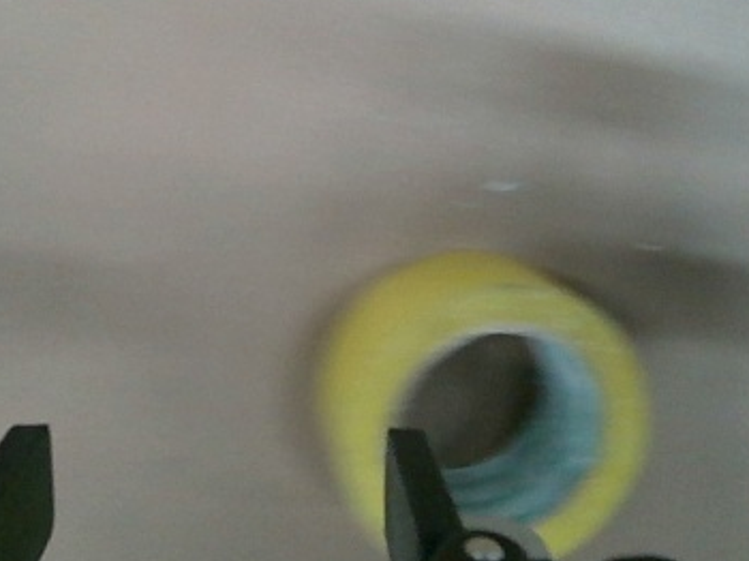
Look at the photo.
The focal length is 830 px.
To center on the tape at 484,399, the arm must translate right.
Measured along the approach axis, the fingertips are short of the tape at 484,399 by 159 millimeters.
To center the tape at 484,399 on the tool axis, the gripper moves 95 millimeters to the right and 37 millimeters down.
